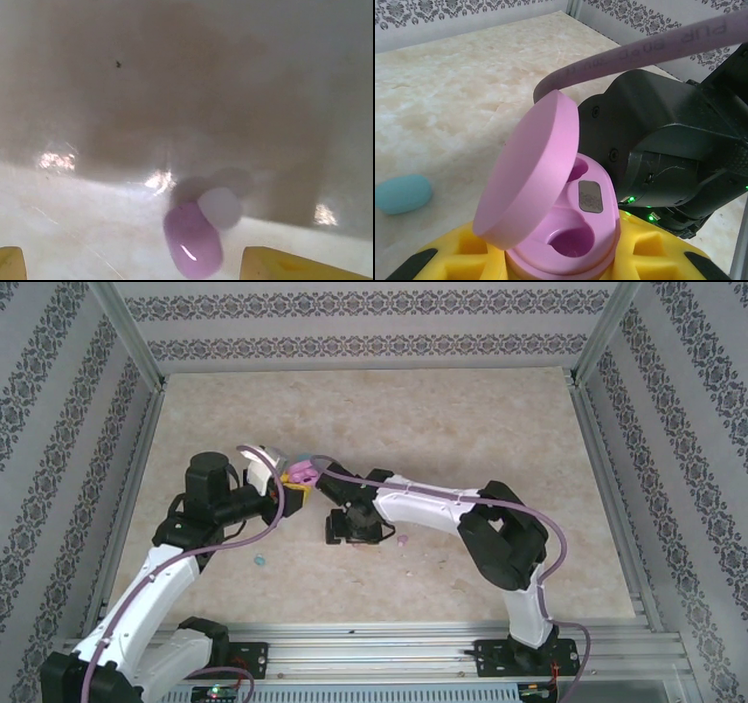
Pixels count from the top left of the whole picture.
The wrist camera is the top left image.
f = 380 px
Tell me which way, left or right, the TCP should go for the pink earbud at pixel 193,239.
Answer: right
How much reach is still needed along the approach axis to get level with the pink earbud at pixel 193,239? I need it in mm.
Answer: 15
